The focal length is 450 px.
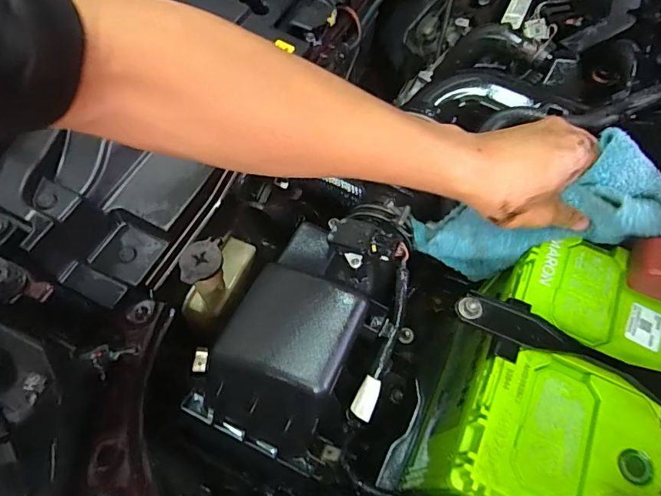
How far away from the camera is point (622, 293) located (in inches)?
13.72

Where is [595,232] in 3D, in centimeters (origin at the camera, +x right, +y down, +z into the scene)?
(21.2, -1.2, 35.9)

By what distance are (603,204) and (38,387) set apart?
1.405 ft

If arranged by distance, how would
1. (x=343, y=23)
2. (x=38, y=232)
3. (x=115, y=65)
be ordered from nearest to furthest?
(x=115, y=65)
(x=38, y=232)
(x=343, y=23)

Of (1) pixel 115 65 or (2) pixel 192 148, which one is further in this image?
(2) pixel 192 148

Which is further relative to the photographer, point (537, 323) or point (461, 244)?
point (461, 244)

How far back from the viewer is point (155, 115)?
0.25 m

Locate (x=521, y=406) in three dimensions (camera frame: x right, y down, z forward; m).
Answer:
(0.130, 0.108, 0.303)

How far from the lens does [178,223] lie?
47.9 cm

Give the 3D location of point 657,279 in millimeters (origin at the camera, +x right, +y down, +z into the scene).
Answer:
(235, 23, 321)

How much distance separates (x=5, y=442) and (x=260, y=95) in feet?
0.94

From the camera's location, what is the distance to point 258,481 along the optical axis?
1.681ft

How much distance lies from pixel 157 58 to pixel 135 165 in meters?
0.29

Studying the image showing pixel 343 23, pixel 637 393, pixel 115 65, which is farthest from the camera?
pixel 343 23

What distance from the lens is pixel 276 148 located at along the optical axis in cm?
27.0

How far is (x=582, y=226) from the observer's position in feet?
1.17

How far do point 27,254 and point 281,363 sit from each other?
25.0 cm

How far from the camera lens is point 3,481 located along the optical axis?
0.29 metres

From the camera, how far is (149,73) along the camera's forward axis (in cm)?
23.1

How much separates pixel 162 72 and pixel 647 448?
14.69 inches

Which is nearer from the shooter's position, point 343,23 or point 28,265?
point 28,265

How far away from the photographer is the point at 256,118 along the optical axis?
0.25m

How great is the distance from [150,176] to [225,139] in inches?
19.91
